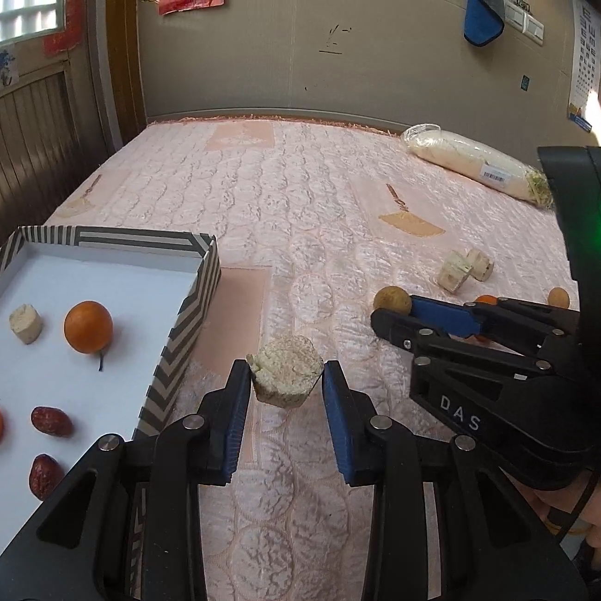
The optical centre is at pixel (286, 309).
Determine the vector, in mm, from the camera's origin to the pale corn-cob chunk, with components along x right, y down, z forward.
(1, 30, 113)
